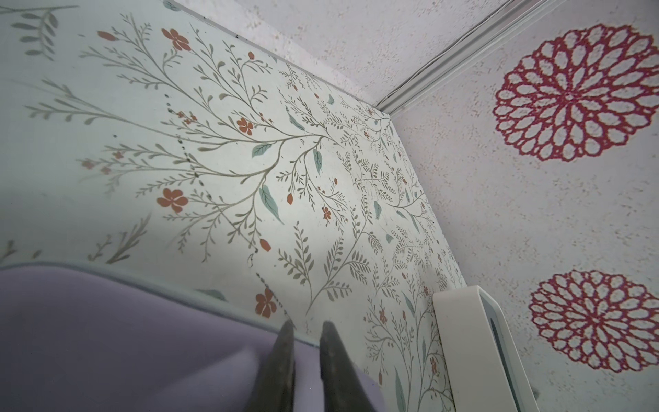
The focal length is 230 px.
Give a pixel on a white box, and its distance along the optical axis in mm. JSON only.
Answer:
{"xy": [460, 342], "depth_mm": 285}

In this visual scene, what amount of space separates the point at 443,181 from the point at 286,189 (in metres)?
0.456

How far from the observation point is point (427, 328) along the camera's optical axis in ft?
0.999

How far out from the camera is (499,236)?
0.474 m

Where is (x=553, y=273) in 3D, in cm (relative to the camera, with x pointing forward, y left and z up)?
(42.8, -44.8, -12.1)

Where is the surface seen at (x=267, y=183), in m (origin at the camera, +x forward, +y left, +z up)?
(0.202, 0.040, 0.017)

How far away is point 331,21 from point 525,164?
17.14 inches

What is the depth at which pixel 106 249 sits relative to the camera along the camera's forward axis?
0.109m

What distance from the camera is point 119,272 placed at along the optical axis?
109 millimetres

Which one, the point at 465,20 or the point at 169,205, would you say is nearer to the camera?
the point at 169,205

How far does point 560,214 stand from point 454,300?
29.3 centimetres

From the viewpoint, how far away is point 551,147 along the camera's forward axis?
417 millimetres

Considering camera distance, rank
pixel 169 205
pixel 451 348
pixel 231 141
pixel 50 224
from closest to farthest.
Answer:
pixel 50 224, pixel 169 205, pixel 231 141, pixel 451 348

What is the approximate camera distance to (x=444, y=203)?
0.533 m

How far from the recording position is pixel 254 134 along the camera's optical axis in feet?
0.702

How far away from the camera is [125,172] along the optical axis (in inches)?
4.98

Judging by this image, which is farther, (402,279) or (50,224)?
(402,279)

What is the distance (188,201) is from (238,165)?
5.2 cm
